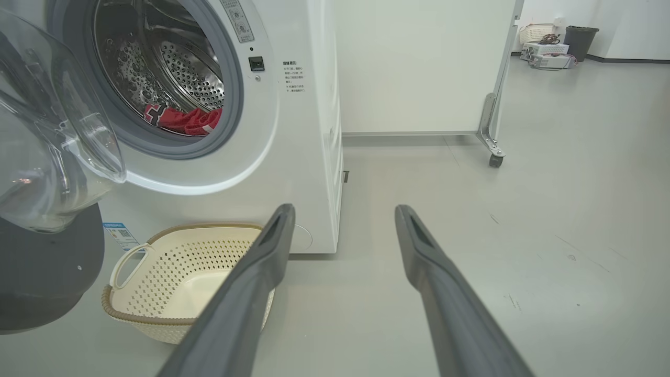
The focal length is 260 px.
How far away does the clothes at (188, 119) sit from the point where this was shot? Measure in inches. 20.7 inches, roughly.
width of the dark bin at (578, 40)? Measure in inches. I'd put it at 8.5 inches.
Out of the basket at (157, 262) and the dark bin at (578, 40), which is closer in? Looks like the basket.
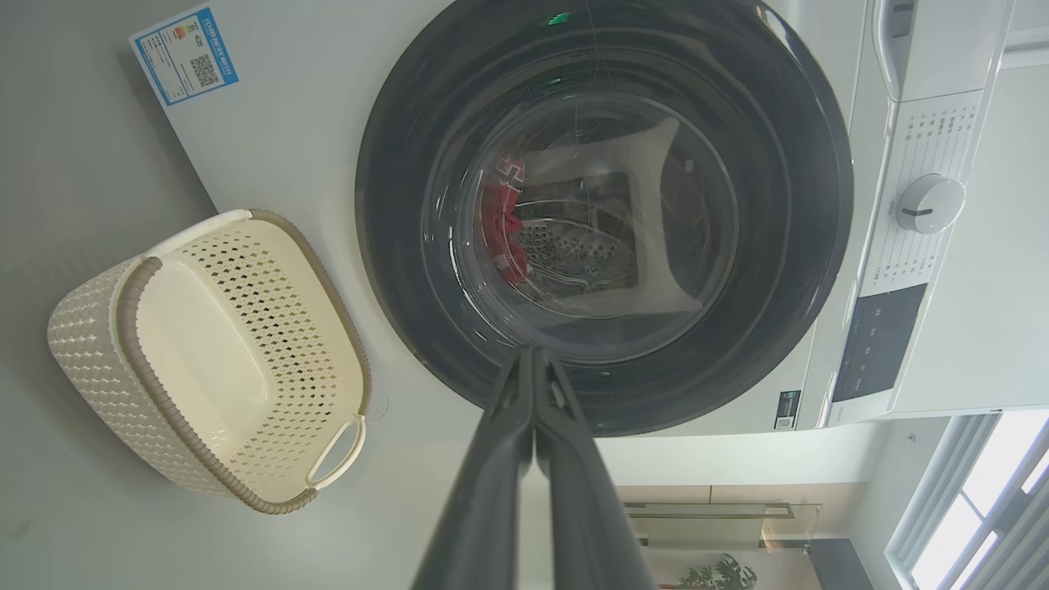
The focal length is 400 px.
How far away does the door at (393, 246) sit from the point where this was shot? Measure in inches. 15.7 inches, roughly.
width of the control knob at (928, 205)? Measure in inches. I'd put it at 2.0 inches.
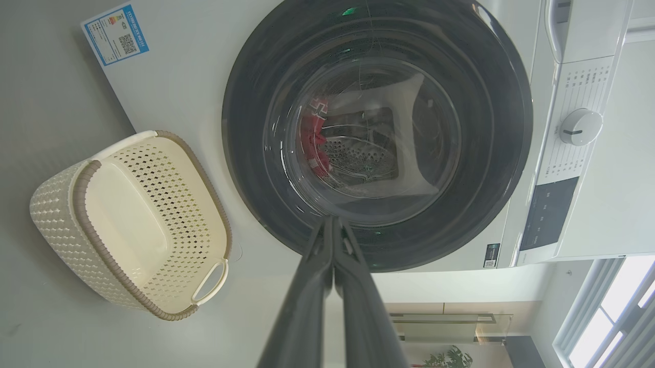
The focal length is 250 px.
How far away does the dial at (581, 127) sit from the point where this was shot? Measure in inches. 13.3 inches, roughly.
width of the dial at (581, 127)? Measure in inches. I'd put it at 2.0 inches.
